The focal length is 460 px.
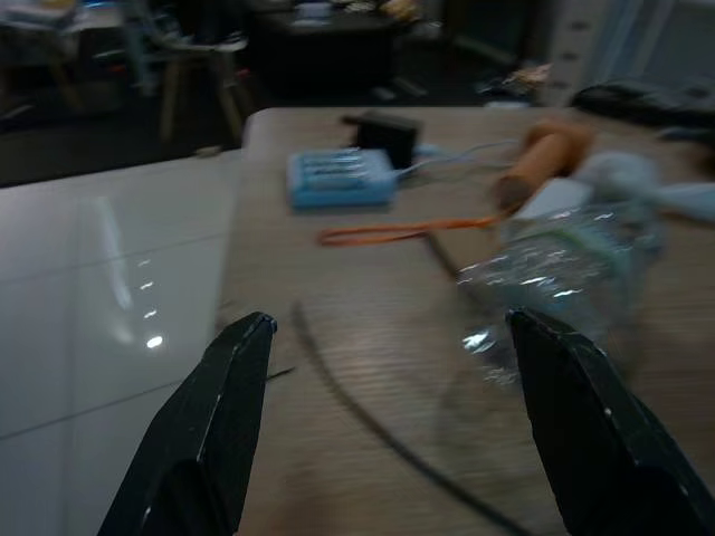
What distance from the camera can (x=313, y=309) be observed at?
268 millimetres

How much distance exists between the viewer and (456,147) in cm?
45.5

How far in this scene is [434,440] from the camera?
20.6cm

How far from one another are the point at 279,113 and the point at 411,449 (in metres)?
0.417

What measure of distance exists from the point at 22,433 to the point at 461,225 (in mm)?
1100

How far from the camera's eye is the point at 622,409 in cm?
7.2

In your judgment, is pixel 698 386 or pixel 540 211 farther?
pixel 540 211

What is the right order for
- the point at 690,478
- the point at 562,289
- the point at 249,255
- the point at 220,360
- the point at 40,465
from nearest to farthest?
the point at 690,478
the point at 220,360
the point at 562,289
the point at 249,255
the point at 40,465

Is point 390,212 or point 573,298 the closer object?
point 573,298

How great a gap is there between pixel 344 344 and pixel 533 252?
4.26 inches

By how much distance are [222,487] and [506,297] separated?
153 mm

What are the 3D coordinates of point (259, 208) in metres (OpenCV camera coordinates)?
(-0.082, -0.045, 0.353)

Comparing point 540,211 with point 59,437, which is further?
point 59,437

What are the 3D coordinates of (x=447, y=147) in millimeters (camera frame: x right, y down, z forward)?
(82, -118, 454)

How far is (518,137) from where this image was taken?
48.3 cm

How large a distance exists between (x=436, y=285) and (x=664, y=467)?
0.748ft

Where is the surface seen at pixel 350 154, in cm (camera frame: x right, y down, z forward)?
(-1.2, -9.3, 38.1)

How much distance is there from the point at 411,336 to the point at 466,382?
0.130 ft

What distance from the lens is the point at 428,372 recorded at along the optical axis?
236 millimetres

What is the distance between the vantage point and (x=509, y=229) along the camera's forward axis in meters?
0.311

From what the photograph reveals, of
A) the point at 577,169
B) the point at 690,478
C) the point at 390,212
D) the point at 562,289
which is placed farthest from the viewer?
the point at 577,169

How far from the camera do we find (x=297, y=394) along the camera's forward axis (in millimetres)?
222

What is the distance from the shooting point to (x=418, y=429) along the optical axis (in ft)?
0.689
